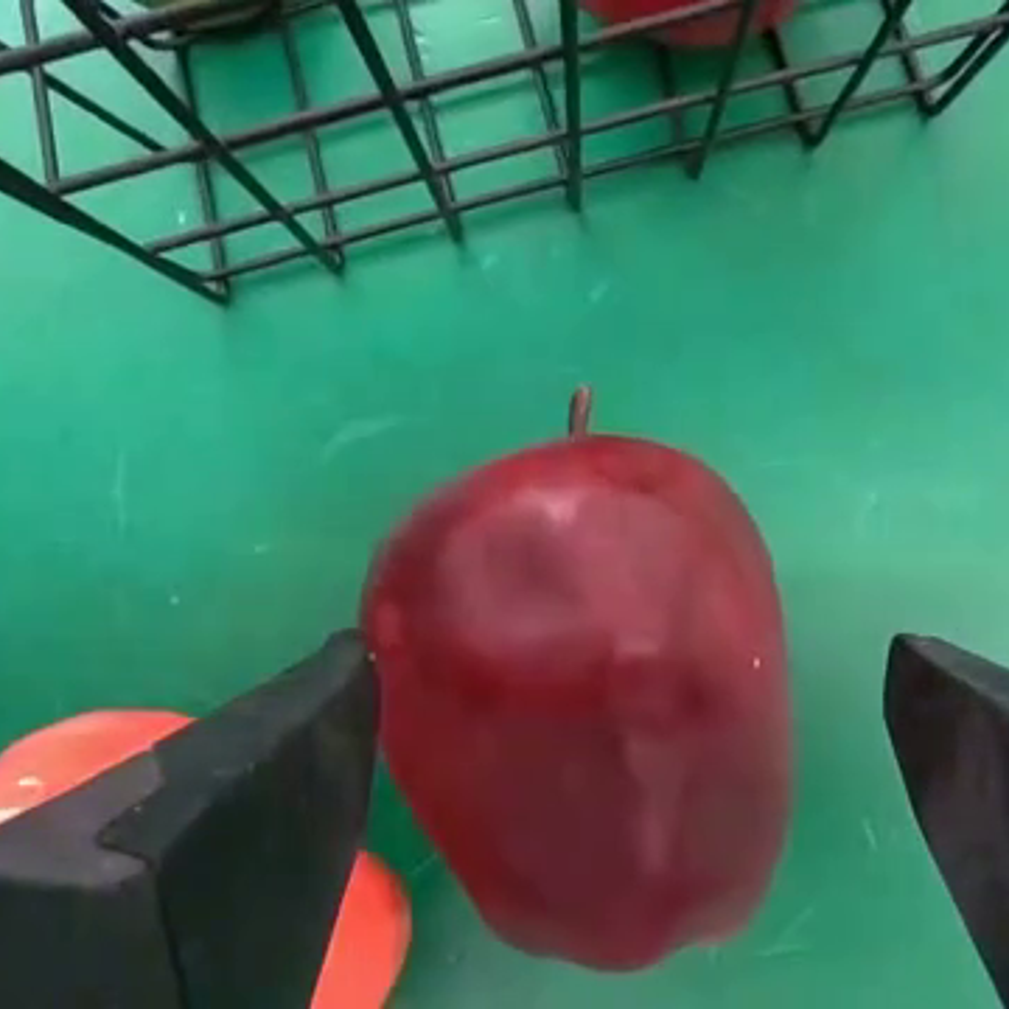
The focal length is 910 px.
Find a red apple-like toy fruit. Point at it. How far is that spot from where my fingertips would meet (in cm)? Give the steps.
Where the fingertips would meet: at (638, 672), depth ≈ 11.0 cm
Red apple-like toy fruit: at (567, 606), depth ≈ 11.4 cm
Ahead = object depth - fingertip depth = 11.4 - 11.0 = 0.4 cm
Right of the fingertips ≈ -0.8 cm
Down from the fingertips ≈ -0.7 cm
Straight-line distance = √(ahead² + right² + down²) = √(0.4² + (-0.8)² + (-0.7)²) = 1.1 cm
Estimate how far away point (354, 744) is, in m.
0.095
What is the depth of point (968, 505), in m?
0.174
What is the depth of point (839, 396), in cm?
17.9
